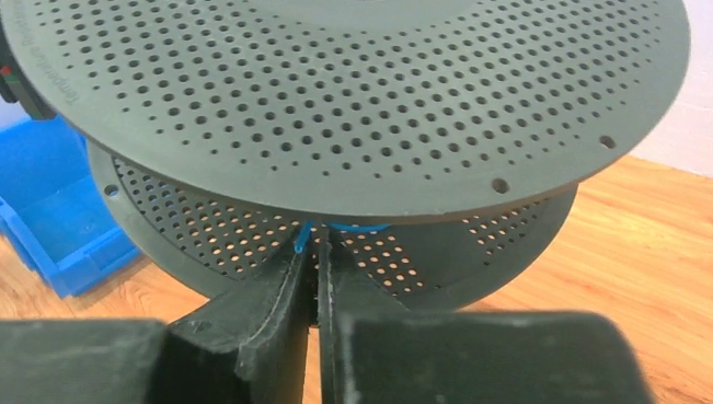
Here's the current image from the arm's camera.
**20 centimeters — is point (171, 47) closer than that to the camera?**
Yes.

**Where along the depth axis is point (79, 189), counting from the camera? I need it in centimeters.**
62.5 centimeters.

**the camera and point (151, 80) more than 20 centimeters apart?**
No.

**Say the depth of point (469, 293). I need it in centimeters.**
14.5 centimeters.

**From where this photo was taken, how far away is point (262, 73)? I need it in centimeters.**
10.5 centimeters.

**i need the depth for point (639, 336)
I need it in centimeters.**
42.7 centimeters.

